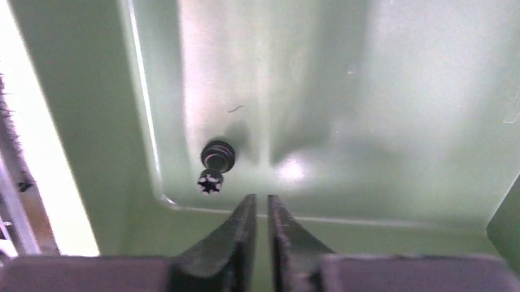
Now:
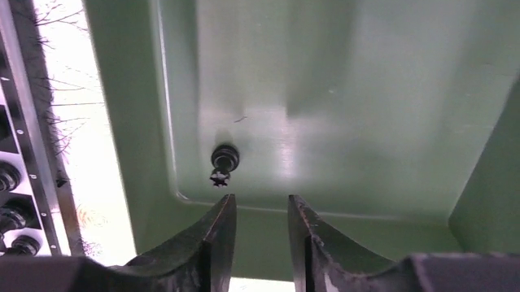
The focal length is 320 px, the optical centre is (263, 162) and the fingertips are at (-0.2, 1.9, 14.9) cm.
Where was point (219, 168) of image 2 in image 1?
[209, 170]
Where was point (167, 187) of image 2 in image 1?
[150, 190]
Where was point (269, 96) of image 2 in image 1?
[270, 79]
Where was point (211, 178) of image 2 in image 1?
[200, 183]
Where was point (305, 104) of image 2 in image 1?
[315, 90]
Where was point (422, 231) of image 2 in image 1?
[455, 240]
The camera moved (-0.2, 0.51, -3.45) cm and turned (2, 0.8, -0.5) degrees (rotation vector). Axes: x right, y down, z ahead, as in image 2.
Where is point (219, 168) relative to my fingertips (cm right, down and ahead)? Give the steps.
Match in image 1: (209, 170)
Lens distortion: small
Corrected for the turn = (209, 170) rotated by (-2, -0.8, 0.5) degrees = (204, 181)
Parallax in x = 204 − 219 = -15 px
Pixels from centre = 204 − 263 = -59 px
Depth = (focal length × move right − pixels from centre × move ahead) ÷ parallax = (320 × (-0.2) − (-59) × (-3.45)) ÷ (-15) = (-64 − 203.55) ÷ (-15) = -267.55 ÷ (-15) = 17.8 cm
Right of the camera = (x − centre x) × depth ÷ focal length = (219 − 263) × 17.8 ÷ 320 = -2.4 cm
Down from the camera = (y − centre y) × depth ÷ focal length = (168 − 162) × 17.8 ÷ 320 = 0.3 cm
Offset = (right, down, depth) − fingertips = (-2.4, 0.3, 17.8) − (-0.2, 1.9, 14.9) = (-2.2, -1.6, 2.9) cm
Between the fingers? no
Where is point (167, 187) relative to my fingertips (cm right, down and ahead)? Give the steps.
Match in image 1: (150, 190)
Lens distortion: small
Corrected for the turn = (150, 190) rotated by (-2, -0.8, 0.5) degrees = (144, 200)
Parallax in x = 144 − 167 = -23 px
Pixels from centre = 144 − 263 = -119 px
Depth = (focal length × move right − pixels from centre × move ahead) ÷ parallax = (320 × (-0.2) − (-119) × (-3.45)) ÷ (-23) = (-64 − 410.55) ÷ (-23) = -474.55 ÷ (-23) = 20.6 cm
Right of the camera = (x − centre x) × depth ÷ focal length = (167 − 263) × 20.6 ÷ 320 = -6.2 cm
Down from the camera = (y − centre y) × depth ÷ focal length = (187 − 162) × 20.6 ÷ 320 = 1.6 cm
Offset = (right, down, depth) − fingertips = (-6.2, 1.6, 20.6) − (-0.2, 1.9, 14.9) = (-6.0, -0.3, 5.7) cm
Between the fingers? no
